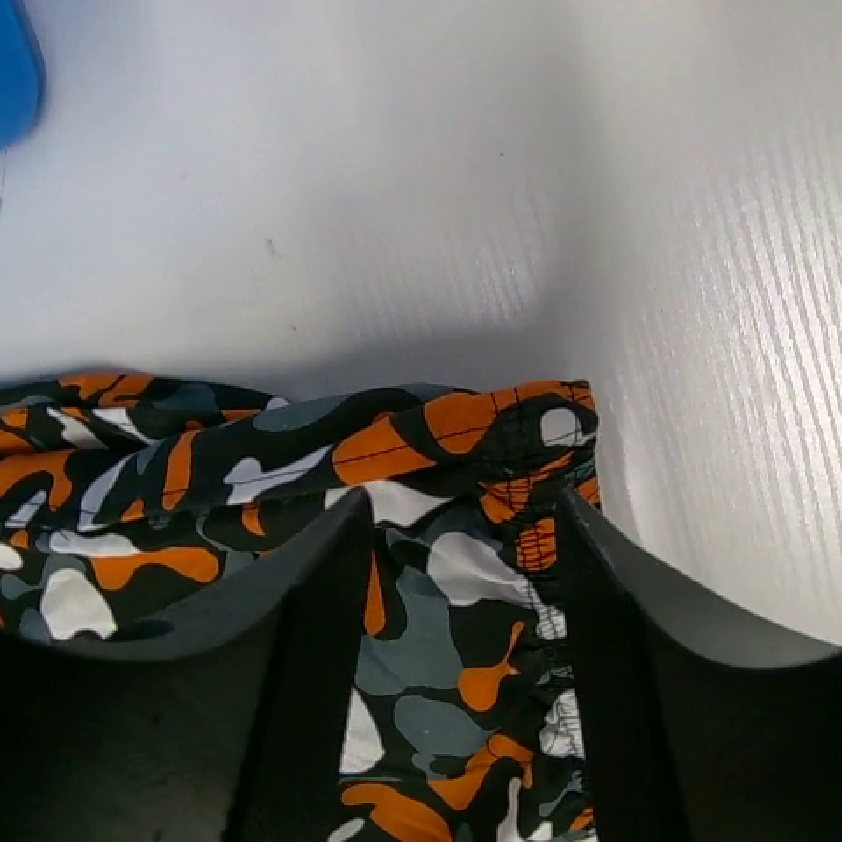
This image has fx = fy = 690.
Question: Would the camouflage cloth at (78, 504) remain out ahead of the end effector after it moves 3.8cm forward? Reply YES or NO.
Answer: YES

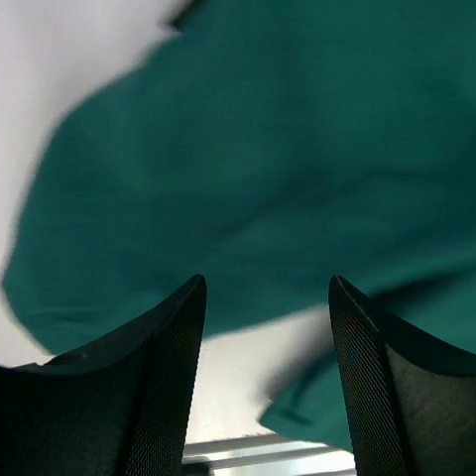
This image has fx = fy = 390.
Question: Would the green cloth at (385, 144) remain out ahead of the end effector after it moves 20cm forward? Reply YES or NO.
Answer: NO

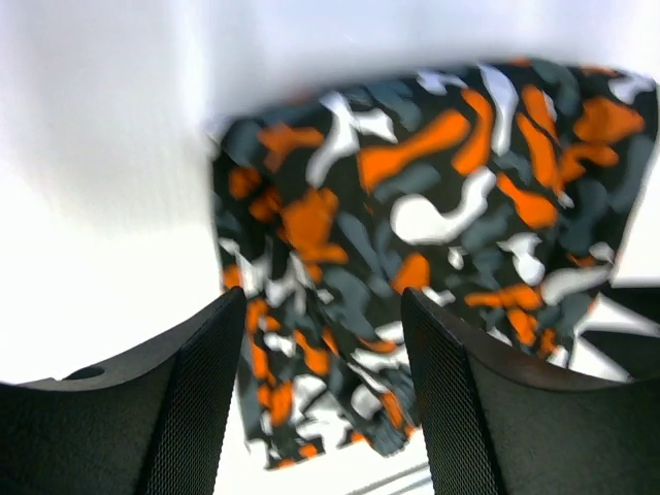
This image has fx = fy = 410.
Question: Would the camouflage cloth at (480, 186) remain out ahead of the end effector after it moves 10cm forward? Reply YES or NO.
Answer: NO

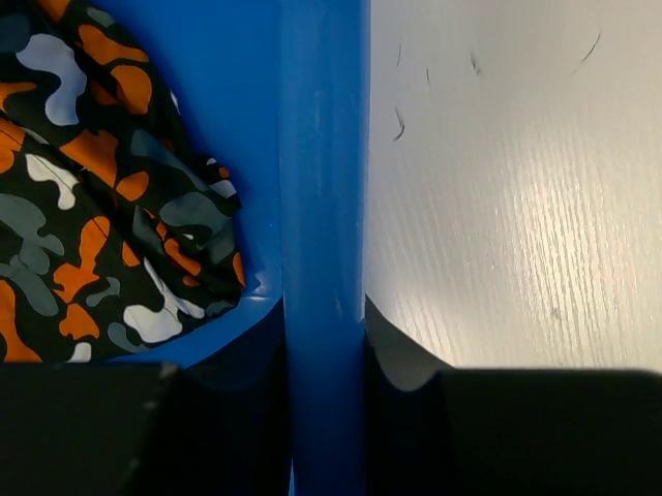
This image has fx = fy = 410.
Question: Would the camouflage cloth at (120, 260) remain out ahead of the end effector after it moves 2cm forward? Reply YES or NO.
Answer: YES

